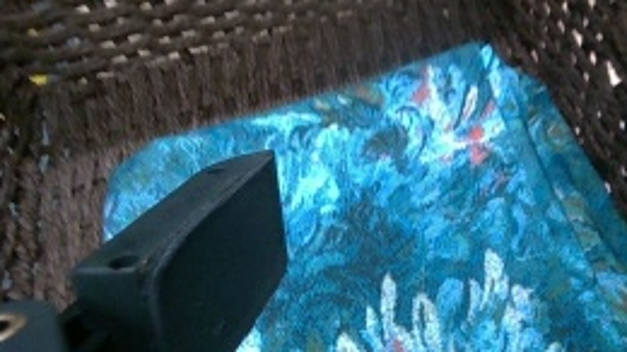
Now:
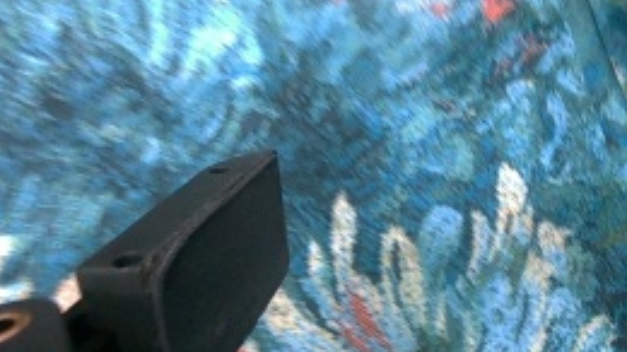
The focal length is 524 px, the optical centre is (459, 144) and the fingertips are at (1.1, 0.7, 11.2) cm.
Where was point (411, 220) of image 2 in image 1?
[431, 288]
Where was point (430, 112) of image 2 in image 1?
[441, 220]
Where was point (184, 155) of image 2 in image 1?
[290, 254]
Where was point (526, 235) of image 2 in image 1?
[504, 293]
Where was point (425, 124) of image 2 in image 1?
[439, 227]
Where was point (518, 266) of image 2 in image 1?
[500, 313]
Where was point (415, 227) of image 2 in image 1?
[434, 293]
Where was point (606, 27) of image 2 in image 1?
[550, 165]
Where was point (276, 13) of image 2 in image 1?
[348, 167]
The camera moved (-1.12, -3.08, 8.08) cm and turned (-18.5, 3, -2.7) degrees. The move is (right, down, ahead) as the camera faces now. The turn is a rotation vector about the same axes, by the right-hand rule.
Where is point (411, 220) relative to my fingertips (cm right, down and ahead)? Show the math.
Same point in image 1: (431, 288)
Lens distortion: small
With the camera's turn undone = (431, 288) rotated by (18.5, -3, 2.7) degrees = (402, 114)
Disparity in y = 114 − 220 = -106 px
Pixels from centre = 114 − 144 = -30 px
Depth = (focal length × move down − pixels from centre × move ahead) / disparity = (524 × (-3.08) − (-30) × 8.08) / (-106) = (-1613.92 − (-242.4)) / (-106) = -1371.52 / (-106) = 12.9 cm
Right of the camera = (x − centre x) × depth / focal length = (411 − 459) × 12.9 / 524 = -1.2 cm
Down from the camera = (y − centre y) × depth / focal length = (220 − 144) × 12.9 / 524 = 1.9 cm
From the fingertips = (right, down, depth) − fingertips = (-1.2, 1.9, 12.9) − (1.1, 0.7, 11.2) = (-2.3, 1.2, 1.7) cm
Between the fingers? maybe
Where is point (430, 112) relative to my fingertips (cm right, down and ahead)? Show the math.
Same point in image 1: (441, 220)
Lens distortion: small
With the camera's turn undone = (441, 220) rotated by (18.5, -3, 2.7) degrees = (413, 48)
Disparity in y = 48 − 112 = -64 px
Pixels from centre = 48 − 144 = -96 px
Depth = (focal length × move down − pixels from centre × move ahead) / disparity = (524 × (-3.08) − (-96) × 8.08) / (-64) = (-1613.92 − (-775.68)) / (-64) = -838.24 / (-64) = 13.1 cm
Right of the camera = (x − centre x) × depth / focal length = (430 − 459) × 13.1 / 524 = -0.7 cm
Down from the camera = (y − centre y) × depth / focal length = (112 − 144) × 13.1 / 524 = -0.8 cm
From the fingertips = (right, down, depth) − fingertips = (-0.7, -0.8, 13.1) − (1.1, 0.7, 11.2) = (-1.8, -1.5, 1.9) cm
Between the fingers? no
